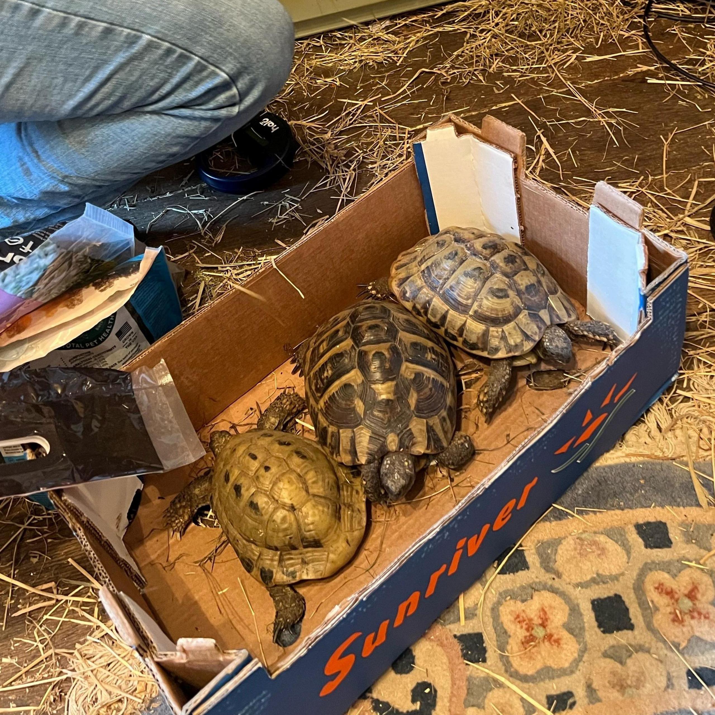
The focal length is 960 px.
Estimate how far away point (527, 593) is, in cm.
78.4
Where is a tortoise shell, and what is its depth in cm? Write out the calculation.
Pixel: (480, 291)
Edges: (394, 262), (571, 319)
Span in pixels = √((571 - 394)² + (319 - 262)²) = 186 px
Actual span ≈ 16.8 cm
Depth = focal length × actual span / span in pixels = 960 × 16.8 / 186 = 86.7 cm
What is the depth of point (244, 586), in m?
0.810
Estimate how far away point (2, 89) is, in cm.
79.8
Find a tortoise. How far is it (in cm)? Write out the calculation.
Pixel: (278, 507)
Edges: (248, 433), (299, 634)
Span in pixels = √((299 - 248)² + (634 - 433)²) = 207 px
Actual span ≈ 16.9 cm
Depth = focal length × actual span / span in pixels = 960 × 16.9 / 207 = 78.4 cm
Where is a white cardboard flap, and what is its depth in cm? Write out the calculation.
Pixel: (615, 273)
Edges: (608, 213), (622, 339)
Span in pixels = √((622 - 608)² + (339 - 213)²) = 127 px
Actual span ≈ 10.8 cm
Depth = focal length × actual span / span in pixels = 960 × 10.8 / 127 = 81.6 cm
